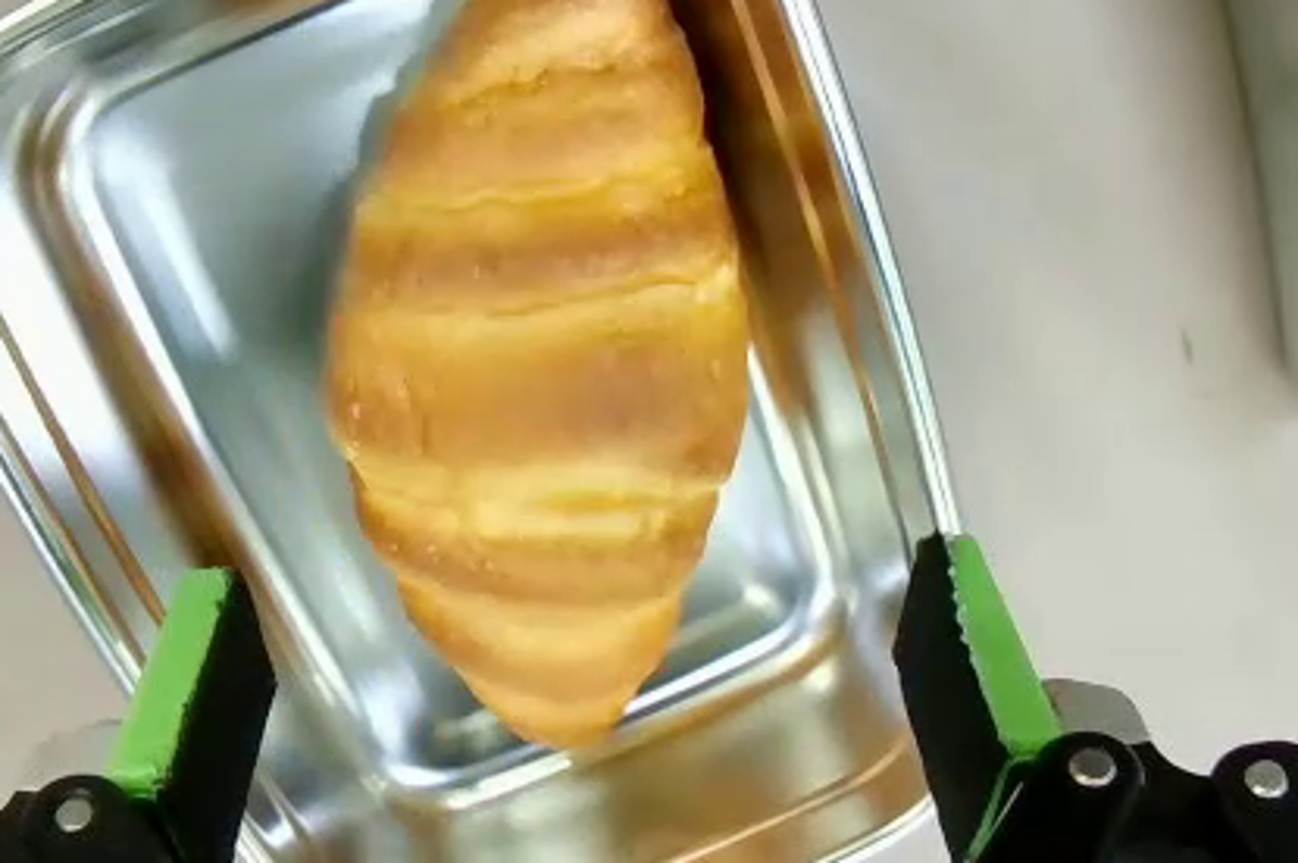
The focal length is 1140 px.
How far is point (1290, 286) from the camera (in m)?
0.21
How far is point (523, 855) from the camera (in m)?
0.21
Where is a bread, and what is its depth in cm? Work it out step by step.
Location: (539, 323)
Endpoints: (340, 280), (750, 365)
Apparent size = sqrt((750 - 340)**2 + (365 - 280)**2) = 419 px
True size ~ 6.4 cm
Depth = focal length * true size / apparent size = 1140 * 6.4 / 419 = 17.4 cm
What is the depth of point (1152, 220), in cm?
21.9
